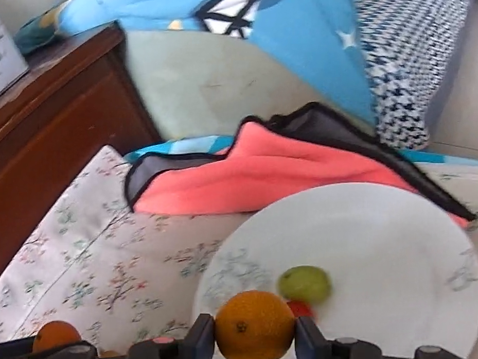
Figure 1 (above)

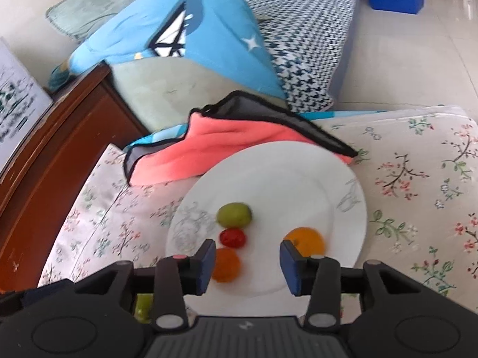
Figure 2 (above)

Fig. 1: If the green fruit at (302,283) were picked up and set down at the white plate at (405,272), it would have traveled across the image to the right.
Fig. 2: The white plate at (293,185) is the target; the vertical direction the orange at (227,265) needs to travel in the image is up.
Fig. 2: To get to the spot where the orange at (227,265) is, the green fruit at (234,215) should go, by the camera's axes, 0.2 inches to the left, 1.6 inches down and 1.1 inches back.
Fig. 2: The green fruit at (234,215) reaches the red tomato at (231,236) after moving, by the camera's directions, 0.1 inches to the left, 0.8 inches down and 0.3 inches back.
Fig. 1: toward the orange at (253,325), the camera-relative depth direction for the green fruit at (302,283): closer
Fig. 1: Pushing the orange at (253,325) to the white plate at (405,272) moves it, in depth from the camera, farther
